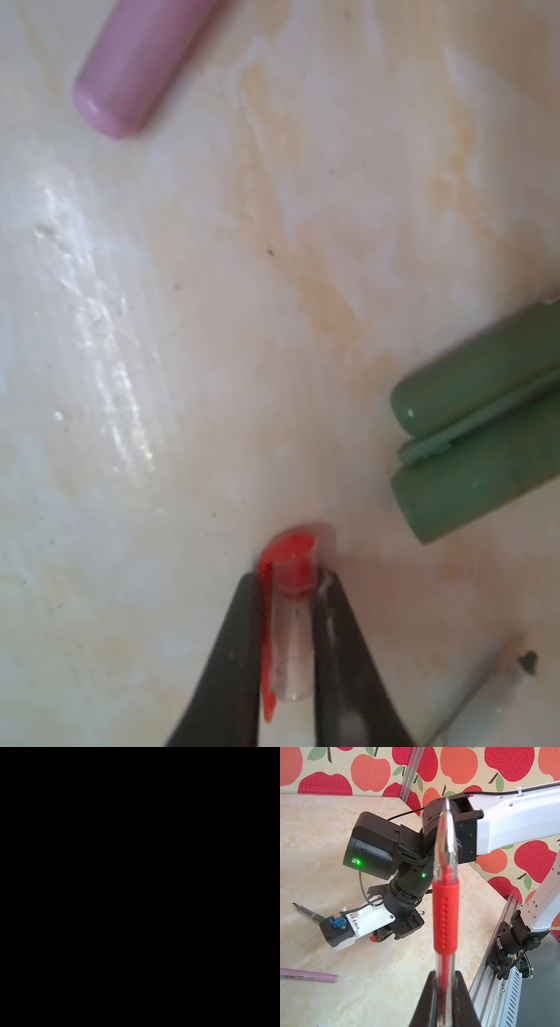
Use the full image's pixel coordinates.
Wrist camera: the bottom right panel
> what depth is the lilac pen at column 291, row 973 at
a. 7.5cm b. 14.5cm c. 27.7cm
c
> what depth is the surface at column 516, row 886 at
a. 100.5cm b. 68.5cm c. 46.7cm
b
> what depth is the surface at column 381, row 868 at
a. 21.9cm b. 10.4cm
a
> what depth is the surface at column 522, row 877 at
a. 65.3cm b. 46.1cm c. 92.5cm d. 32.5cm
a
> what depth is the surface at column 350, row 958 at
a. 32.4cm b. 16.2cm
a
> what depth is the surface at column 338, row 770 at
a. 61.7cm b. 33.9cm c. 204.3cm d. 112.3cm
a
